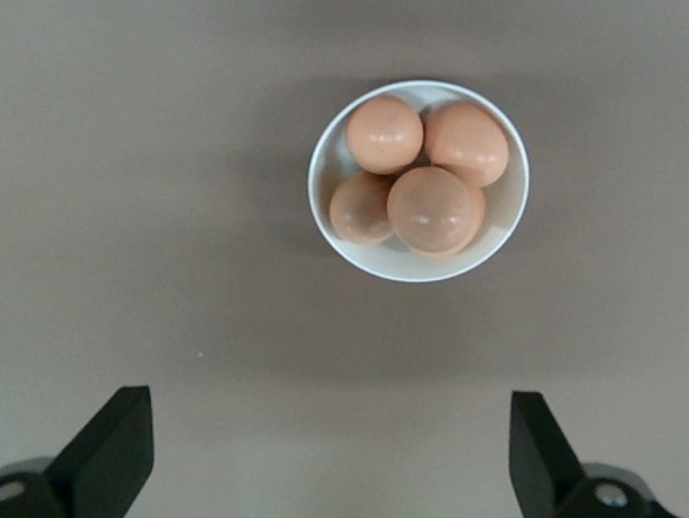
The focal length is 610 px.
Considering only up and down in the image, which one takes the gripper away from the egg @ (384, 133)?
down
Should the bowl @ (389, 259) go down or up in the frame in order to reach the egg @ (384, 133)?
up
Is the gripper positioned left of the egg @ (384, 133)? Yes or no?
yes
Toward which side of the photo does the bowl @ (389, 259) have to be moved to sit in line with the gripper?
left
